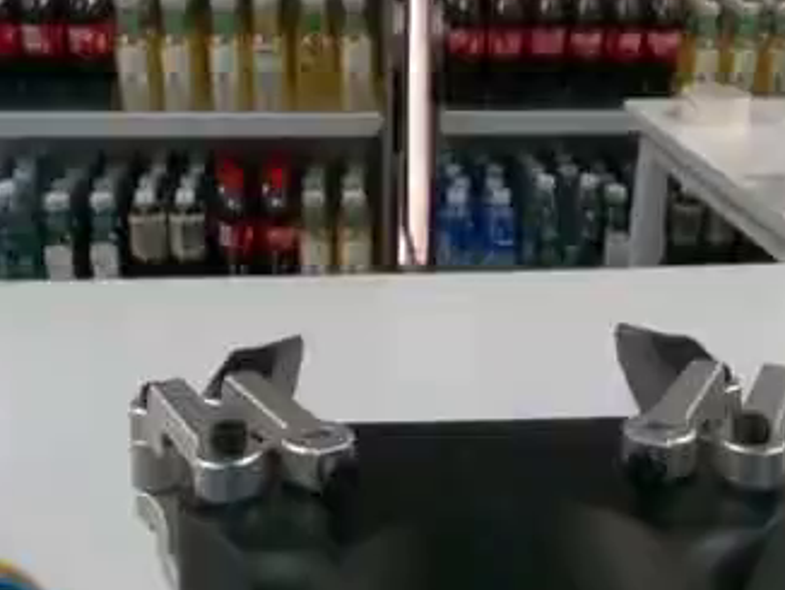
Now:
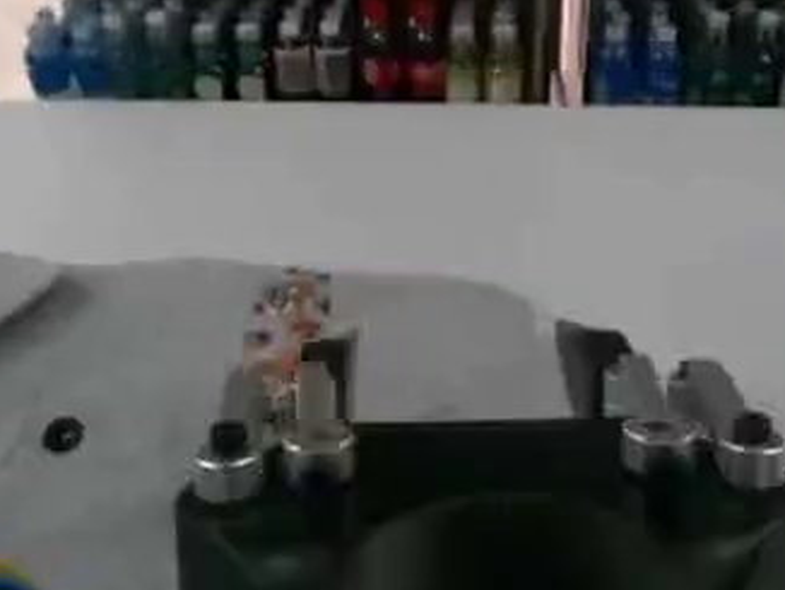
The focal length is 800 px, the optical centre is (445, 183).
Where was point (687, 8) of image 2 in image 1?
[519, 171]
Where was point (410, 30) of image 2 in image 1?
[264, 196]
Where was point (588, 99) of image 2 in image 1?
[434, 258]
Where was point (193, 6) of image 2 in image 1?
[45, 175]
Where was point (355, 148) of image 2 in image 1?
[212, 318]
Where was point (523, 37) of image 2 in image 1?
[372, 201]
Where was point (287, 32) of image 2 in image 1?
[142, 199]
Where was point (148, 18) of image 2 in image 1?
out of view
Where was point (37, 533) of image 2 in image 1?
out of view
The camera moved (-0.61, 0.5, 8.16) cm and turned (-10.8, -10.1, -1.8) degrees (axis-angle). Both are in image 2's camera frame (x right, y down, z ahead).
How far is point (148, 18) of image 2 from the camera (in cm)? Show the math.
Same point in image 1: out of view, so can't triangulate
Depth by eye ≈ 132.1 cm
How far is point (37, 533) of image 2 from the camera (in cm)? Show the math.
Same point in image 1: out of view, so can't triangulate
Depth by eye ≈ 26.9 cm
